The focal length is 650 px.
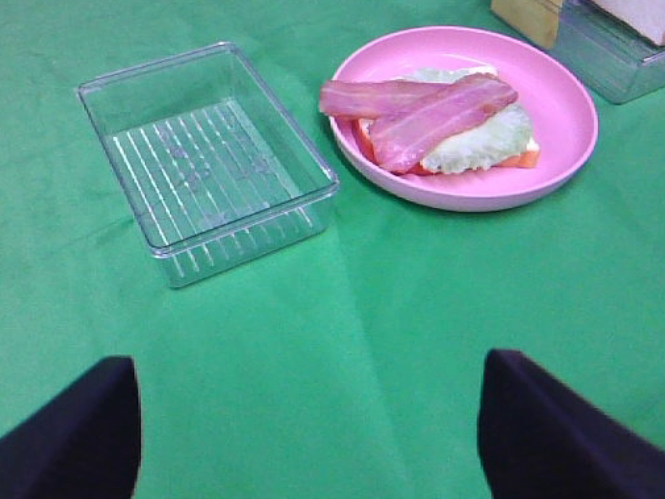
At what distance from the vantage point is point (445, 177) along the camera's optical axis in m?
0.50

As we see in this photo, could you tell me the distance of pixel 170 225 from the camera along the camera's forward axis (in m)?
0.47

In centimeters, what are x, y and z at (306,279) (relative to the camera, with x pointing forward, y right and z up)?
(44.0, -1.8, -2.1)

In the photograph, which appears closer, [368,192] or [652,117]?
[368,192]

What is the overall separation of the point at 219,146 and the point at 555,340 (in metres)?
0.29

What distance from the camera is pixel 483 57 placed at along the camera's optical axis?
1.901 feet

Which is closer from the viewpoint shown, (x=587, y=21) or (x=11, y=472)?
(x=11, y=472)

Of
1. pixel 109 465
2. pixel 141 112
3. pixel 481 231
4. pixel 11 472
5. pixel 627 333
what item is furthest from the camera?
pixel 141 112

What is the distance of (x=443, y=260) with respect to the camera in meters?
0.46

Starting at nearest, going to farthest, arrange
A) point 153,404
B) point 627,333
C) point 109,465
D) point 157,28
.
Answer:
point 109,465 → point 153,404 → point 627,333 → point 157,28

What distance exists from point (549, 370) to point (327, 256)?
0.16 m

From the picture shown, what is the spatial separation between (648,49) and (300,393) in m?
0.48

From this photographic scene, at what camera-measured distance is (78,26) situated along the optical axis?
624 mm

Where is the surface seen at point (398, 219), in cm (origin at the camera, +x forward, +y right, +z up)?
(47.7, 4.8, 2.2)

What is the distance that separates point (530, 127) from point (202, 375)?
0.31 meters

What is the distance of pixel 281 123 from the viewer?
0.49 meters

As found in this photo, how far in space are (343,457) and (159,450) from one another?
10.2 cm

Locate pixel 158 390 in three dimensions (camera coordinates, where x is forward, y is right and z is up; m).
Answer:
(0.386, -0.103, -0.084)

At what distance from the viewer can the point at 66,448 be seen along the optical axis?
3.42 inches

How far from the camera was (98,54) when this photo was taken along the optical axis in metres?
0.60

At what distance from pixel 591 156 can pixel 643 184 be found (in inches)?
1.72

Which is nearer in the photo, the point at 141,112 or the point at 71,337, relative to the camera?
the point at 71,337

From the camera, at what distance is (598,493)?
81 millimetres
